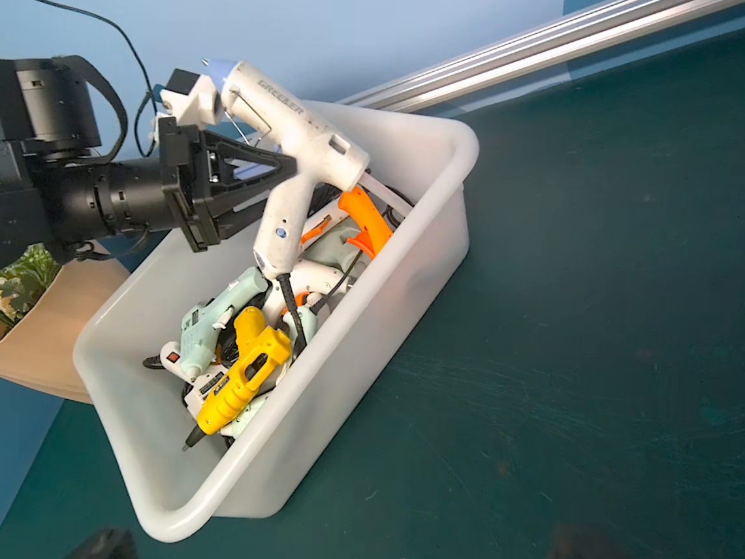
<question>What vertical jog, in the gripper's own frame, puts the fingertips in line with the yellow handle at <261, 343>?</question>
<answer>Move the gripper 0.13 m down.</answer>
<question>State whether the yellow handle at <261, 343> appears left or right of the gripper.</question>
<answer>The yellow handle at <261, 343>? left.</answer>
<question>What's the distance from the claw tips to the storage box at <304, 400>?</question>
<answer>About 0.26 m.</answer>
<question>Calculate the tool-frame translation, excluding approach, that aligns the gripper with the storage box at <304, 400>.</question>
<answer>You'd move 0.03 m left and 0.13 m down.</answer>
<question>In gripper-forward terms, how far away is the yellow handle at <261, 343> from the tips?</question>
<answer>0.30 m.</answer>
